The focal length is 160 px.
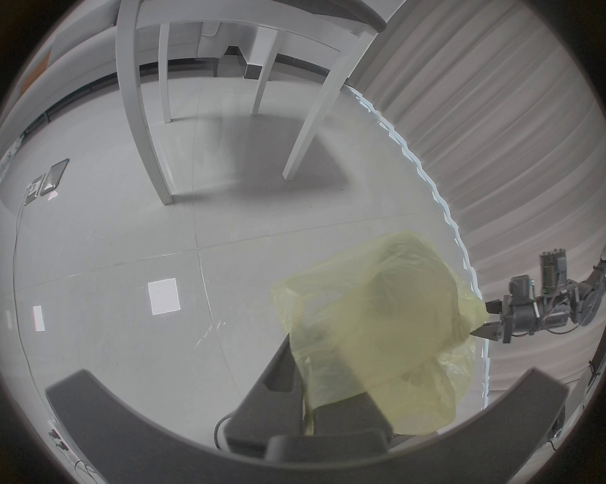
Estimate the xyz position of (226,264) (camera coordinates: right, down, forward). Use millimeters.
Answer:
(-164, 46, 325)

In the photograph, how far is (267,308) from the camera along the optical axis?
1.069 feet

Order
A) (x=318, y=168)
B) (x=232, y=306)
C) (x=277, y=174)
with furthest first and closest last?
(x=318, y=168), (x=277, y=174), (x=232, y=306)

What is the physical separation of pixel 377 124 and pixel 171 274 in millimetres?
1657

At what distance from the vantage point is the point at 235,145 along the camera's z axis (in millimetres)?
455

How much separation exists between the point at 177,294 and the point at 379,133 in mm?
1470

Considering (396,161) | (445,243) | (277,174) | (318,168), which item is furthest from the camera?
(396,161)

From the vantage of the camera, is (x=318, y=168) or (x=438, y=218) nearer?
(x=318, y=168)

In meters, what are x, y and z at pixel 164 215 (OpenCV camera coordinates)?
(-0.320, -0.063, 0.303)

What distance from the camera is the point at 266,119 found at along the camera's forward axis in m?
0.565

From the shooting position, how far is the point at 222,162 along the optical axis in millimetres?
413

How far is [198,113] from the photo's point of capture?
0.451 m

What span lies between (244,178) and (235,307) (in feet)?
1.085

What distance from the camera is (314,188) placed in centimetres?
50.7

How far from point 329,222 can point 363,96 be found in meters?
1.810

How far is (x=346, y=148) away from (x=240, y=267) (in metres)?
0.708

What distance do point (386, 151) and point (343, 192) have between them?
693mm

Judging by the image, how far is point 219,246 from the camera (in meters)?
0.333

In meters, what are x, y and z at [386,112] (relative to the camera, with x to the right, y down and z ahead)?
(0.768, -1.229, 1.179)

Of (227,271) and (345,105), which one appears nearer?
(227,271)

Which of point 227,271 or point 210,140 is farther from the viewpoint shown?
point 210,140

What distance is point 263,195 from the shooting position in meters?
0.423

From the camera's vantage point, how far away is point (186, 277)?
0.927 ft
